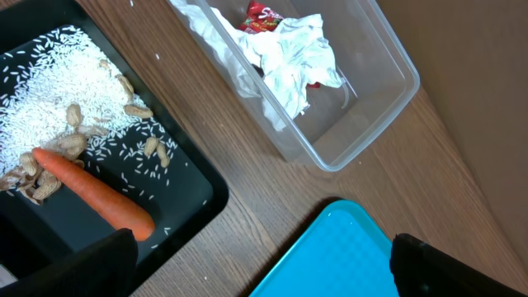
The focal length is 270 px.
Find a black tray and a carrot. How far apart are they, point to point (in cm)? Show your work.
Black tray: pixel (48, 231), depth ≈ 26.4 cm
Carrot: pixel (116, 209), depth ≈ 26.3 cm
Offset across the image ≈ 7.3 cm
Depth offset = 26.4 - 26.3 = 0.1 cm
Distance = √(offset across the image² + depth offset²) = √(7.3² + 0.1²) = 7.3 cm
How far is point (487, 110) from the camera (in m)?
0.416
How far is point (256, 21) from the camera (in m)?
0.320
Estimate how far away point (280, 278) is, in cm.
34.7
